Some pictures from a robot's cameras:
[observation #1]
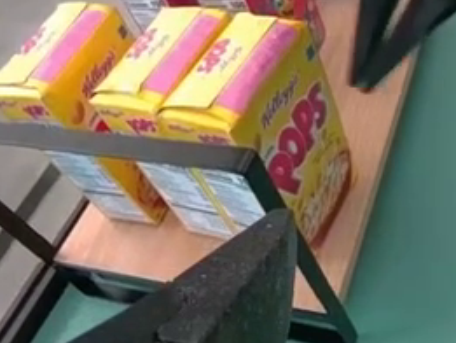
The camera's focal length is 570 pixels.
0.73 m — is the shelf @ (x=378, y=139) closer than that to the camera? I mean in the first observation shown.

yes

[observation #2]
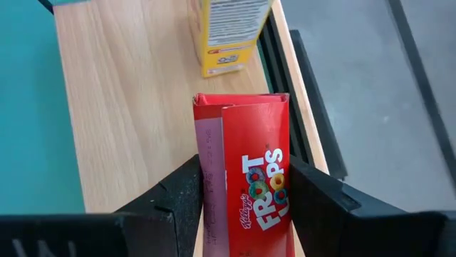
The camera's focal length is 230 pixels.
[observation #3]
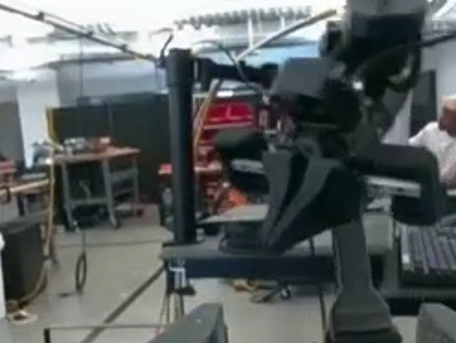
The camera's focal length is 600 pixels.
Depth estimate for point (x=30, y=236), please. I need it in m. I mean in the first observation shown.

0.382

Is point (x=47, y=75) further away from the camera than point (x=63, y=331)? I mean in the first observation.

no

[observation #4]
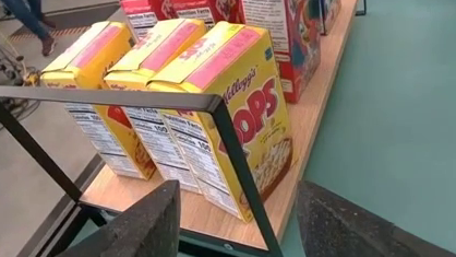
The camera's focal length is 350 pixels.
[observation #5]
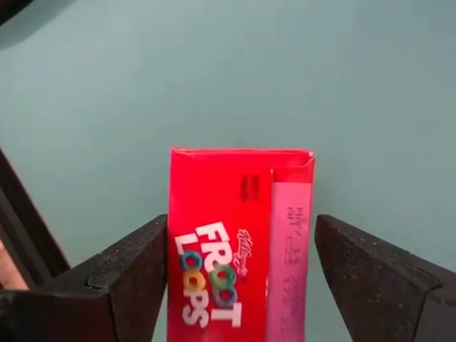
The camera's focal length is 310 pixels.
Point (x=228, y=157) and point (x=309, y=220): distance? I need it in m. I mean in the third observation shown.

0.103

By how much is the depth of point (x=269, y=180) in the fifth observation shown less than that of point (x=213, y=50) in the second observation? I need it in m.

0.090

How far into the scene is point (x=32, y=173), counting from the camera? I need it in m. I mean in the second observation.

0.249

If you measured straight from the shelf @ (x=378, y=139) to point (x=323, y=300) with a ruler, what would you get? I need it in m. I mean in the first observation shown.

0.123

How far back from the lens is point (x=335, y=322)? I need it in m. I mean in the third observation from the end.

0.664

